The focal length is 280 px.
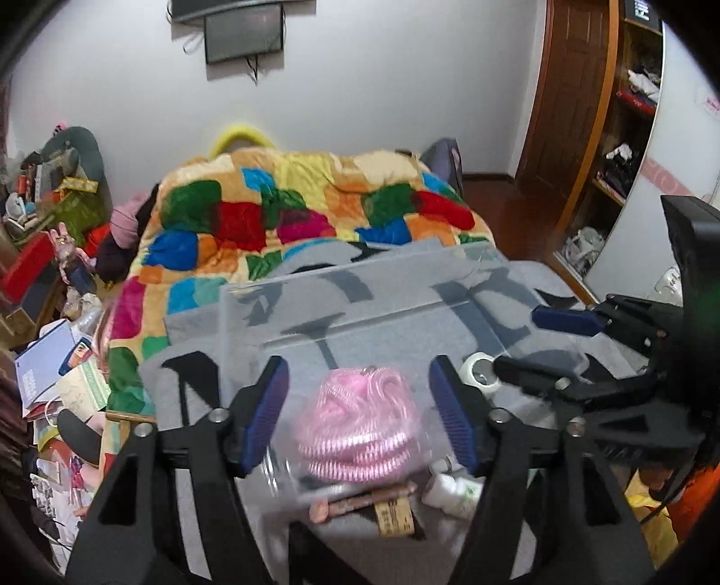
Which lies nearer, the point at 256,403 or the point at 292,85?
the point at 256,403

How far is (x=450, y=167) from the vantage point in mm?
1560

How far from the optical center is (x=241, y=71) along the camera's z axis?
99.2 cm

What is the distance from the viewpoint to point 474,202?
1825 millimetres

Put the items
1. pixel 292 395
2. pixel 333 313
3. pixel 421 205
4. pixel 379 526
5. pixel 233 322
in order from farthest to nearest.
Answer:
pixel 421 205 > pixel 333 313 > pixel 292 395 > pixel 233 322 > pixel 379 526

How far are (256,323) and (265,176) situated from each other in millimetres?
568

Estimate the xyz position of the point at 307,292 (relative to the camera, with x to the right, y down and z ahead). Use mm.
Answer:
(-44, 1, 226)

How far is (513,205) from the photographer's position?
6.112 ft

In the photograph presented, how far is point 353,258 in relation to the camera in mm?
449

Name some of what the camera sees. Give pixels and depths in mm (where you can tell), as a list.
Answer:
- clear plastic bin [360, 287]
- white tape roll [479, 373]: 212 mm
- white bottle [449, 490]: 142 mm
- brown tube [360, 502]: 145 mm
- patchwork quilt [288, 216]: 660 mm

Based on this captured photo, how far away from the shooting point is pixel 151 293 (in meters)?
0.416

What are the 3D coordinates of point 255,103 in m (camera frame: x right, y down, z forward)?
(-0.562, -1.012, 1.162)

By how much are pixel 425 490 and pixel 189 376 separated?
22.4cm

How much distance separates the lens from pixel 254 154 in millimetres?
674

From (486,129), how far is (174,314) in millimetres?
2286

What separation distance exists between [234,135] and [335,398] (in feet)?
5.116

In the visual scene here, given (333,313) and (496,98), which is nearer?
(333,313)

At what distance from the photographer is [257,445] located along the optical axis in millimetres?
72
